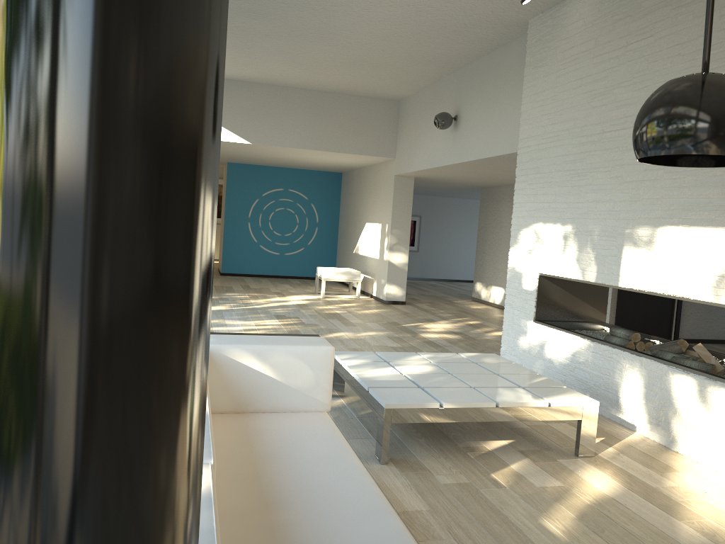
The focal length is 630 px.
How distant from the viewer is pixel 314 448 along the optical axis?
222 cm

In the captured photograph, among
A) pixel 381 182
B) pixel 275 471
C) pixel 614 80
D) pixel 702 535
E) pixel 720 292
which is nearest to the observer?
pixel 275 471

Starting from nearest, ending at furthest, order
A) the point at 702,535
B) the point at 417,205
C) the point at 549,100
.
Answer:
the point at 702,535, the point at 549,100, the point at 417,205

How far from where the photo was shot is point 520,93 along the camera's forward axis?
19.3ft

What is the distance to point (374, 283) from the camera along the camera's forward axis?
33.2 feet

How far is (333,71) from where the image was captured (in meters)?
7.80

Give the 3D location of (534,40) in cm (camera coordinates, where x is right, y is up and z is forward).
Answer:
(147, 191, 536)

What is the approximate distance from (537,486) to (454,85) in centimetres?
546

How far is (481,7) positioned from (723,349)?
16.7ft

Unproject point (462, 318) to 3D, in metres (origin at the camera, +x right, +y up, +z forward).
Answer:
(1.37, -0.74, 8.57)

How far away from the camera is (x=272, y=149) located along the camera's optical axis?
9.39 m

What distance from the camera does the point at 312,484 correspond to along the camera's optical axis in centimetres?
191

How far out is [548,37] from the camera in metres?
5.16

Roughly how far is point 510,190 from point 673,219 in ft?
20.6

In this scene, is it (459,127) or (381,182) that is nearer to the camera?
(459,127)

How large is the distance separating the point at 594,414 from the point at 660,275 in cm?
101

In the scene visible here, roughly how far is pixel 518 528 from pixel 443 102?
19.7 feet

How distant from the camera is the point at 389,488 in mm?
2819

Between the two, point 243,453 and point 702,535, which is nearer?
point 243,453

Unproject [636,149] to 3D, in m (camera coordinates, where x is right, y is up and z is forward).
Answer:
(0.64, 0.27, 1.47)

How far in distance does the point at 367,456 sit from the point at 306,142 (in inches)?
256

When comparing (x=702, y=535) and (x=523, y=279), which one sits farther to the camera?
(x=523, y=279)

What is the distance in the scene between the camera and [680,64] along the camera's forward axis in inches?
147
